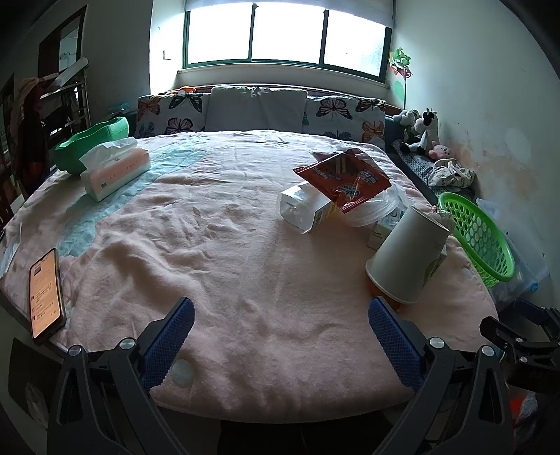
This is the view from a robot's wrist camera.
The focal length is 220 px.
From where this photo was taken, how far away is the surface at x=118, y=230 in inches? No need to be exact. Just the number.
10
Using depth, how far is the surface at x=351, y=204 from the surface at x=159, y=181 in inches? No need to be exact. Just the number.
14
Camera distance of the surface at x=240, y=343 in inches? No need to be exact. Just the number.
7
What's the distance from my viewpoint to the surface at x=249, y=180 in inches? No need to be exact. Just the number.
15
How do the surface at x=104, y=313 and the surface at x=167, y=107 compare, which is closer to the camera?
surface at x=104, y=313
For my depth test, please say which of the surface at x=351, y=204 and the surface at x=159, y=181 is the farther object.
surface at x=159, y=181
